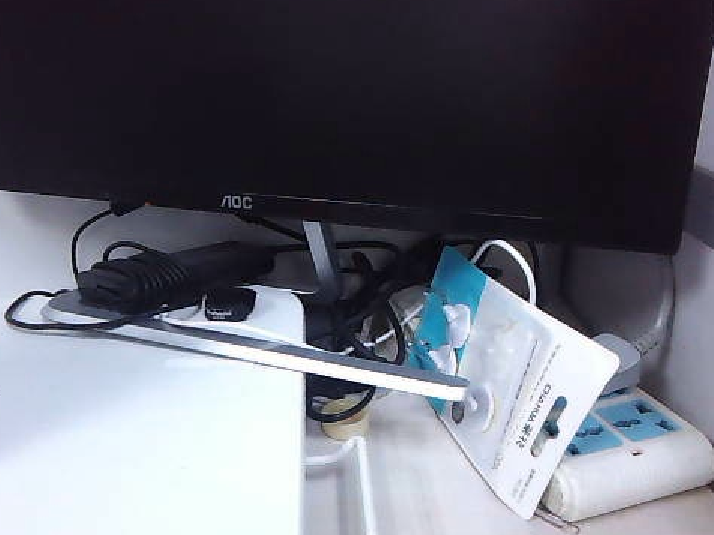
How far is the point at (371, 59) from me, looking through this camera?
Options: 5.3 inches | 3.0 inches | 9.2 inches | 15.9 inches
15.9 inches
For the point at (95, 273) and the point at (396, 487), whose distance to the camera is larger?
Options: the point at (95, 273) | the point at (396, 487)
the point at (95, 273)
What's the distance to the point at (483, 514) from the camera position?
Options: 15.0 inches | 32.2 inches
15.0 inches
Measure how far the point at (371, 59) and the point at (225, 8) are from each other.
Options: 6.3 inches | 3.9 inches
3.9 inches
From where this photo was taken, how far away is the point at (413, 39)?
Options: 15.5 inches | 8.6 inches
15.5 inches
